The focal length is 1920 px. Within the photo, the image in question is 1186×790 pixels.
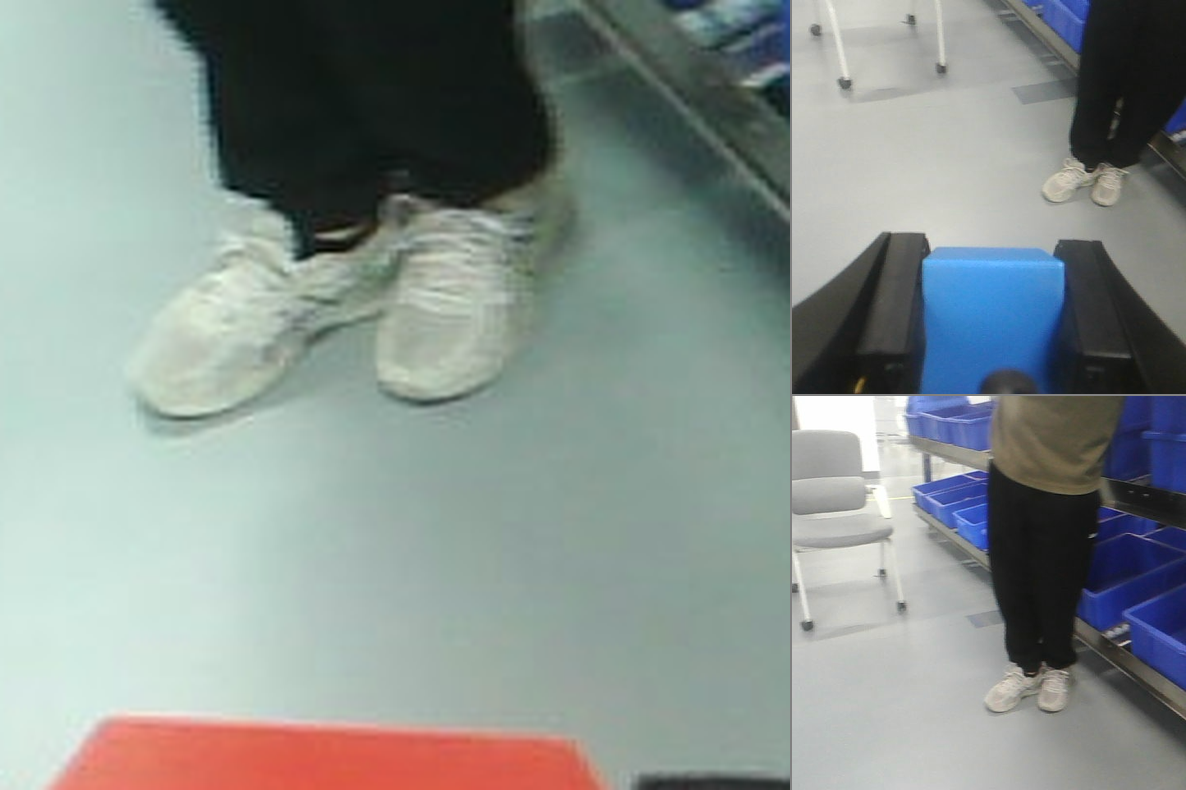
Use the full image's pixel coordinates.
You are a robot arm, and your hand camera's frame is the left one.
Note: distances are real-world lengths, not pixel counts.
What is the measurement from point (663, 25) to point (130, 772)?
4.098 ft

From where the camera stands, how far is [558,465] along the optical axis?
1346 millimetres

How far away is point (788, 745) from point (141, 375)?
53.3cm

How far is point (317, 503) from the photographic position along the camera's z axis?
1.34 meters

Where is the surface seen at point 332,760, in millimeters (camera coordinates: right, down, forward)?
(-4, 22, 115)

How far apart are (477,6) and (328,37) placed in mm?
95

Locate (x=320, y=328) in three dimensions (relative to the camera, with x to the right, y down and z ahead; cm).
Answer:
(-5.5, -5.0, 144.4)

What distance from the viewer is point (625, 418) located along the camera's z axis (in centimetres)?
136.3

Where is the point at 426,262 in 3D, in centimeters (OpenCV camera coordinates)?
(2.3, -9.7, 140.6)

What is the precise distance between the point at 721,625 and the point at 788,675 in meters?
0.05

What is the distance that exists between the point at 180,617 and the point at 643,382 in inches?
14.48

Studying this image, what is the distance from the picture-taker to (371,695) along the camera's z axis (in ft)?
4.10

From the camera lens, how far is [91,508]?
1360mm

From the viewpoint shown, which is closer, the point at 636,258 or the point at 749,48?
the point at 749,48

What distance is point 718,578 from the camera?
1.27 metres

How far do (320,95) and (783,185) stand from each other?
1.022 ft

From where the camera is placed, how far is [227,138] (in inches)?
53.17

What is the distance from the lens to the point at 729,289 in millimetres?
1427

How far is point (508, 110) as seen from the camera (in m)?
1.29
